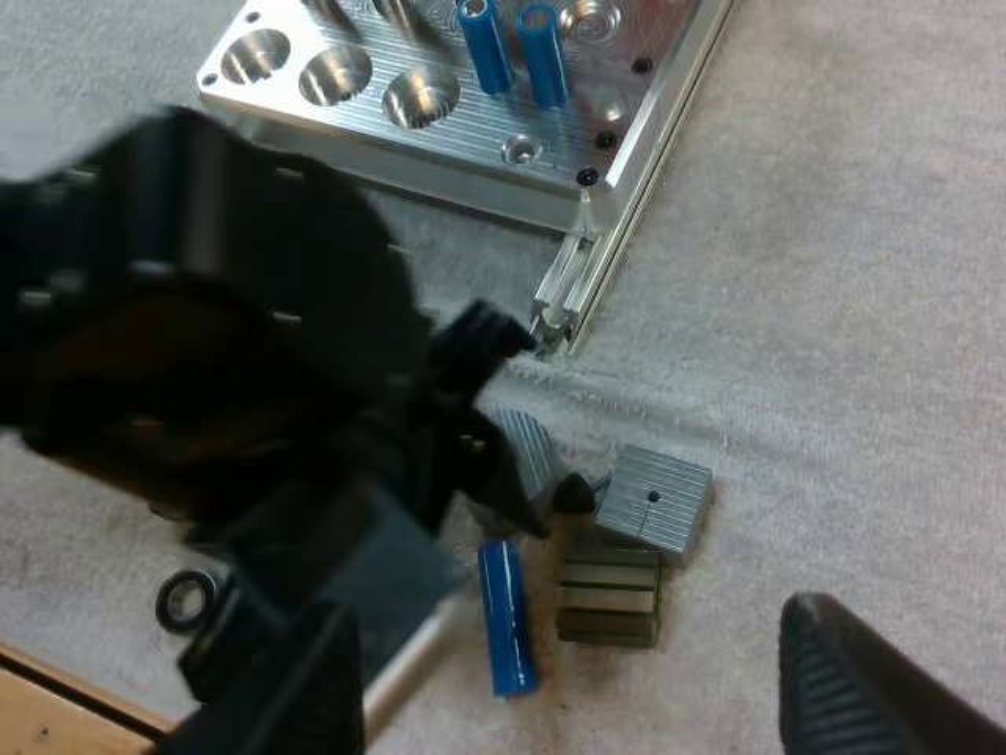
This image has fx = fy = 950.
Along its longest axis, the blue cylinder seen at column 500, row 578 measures 6.5cm.
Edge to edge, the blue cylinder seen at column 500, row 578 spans 1.8cm.
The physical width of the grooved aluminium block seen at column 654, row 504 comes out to 4.1cm.
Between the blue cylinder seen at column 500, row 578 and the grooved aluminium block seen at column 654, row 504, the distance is 7.5cm.
